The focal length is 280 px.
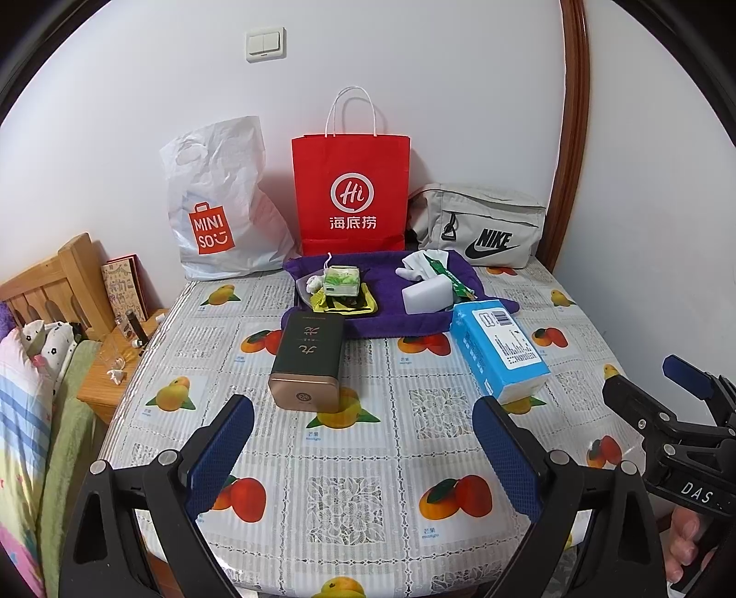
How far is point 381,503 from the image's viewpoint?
0.25 m

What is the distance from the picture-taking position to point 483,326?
37.5 cm

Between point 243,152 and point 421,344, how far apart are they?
0.44 meters

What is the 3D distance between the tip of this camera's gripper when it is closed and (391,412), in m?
0.23

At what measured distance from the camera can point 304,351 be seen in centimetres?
32.8

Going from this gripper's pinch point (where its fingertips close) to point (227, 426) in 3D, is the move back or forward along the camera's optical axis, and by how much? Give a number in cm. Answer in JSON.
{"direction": "back", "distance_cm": 4.5}

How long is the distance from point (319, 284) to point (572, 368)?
466 millimetres

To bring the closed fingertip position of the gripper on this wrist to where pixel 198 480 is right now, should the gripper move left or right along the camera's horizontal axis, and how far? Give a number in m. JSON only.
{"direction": "left", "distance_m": 0.048}

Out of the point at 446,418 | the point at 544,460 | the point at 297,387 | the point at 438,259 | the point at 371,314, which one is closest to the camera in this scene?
the point at 544,460

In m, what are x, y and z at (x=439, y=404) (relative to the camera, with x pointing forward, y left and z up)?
(0.346, -0.099, -0.110)

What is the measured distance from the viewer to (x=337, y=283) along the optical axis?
44.0 centimetres

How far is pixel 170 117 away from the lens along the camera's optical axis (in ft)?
1.41

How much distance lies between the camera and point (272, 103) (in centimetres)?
47.0

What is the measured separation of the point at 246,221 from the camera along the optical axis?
0.46m

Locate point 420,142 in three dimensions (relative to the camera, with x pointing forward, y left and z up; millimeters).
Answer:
(566, -135, 418)

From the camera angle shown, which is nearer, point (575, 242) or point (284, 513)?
point (284, 513)

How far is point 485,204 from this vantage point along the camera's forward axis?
55.5cm

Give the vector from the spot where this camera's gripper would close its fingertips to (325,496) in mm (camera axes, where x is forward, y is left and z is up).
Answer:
(124, 39, -151)

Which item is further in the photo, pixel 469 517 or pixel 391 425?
pixel 391 425

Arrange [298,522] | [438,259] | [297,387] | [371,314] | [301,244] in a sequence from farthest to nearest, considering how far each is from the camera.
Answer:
[301,244], [438,259], [371,314], [297,387], [298,522]

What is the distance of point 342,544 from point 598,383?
46.3 centimetres

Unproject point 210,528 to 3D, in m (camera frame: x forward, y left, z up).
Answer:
(0.207, 0.162, -0.223)

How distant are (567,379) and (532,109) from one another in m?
0.68

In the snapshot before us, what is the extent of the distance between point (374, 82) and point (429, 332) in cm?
55.2

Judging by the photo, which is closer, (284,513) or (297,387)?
(284,513)

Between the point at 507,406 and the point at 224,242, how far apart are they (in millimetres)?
547

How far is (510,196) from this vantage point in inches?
22.77
